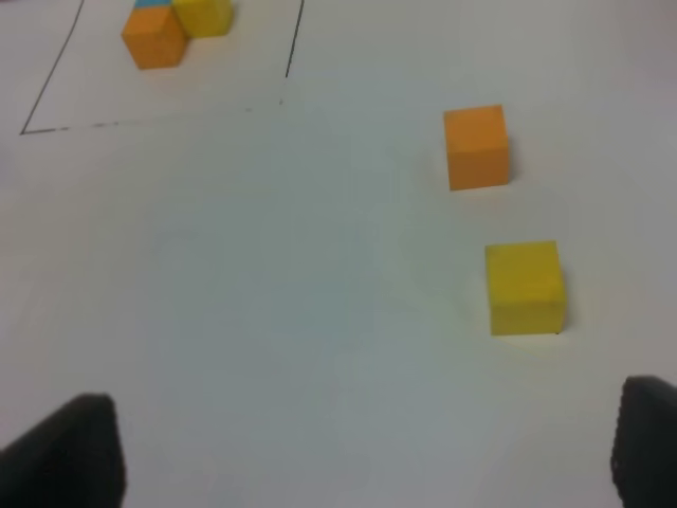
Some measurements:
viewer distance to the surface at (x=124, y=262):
47.9cm
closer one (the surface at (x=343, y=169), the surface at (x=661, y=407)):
the surface at (x=661, y=407)
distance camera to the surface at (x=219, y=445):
37.7cm
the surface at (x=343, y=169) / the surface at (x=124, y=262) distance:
18.0cm
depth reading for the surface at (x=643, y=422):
10.6cm
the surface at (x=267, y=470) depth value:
36.2cm
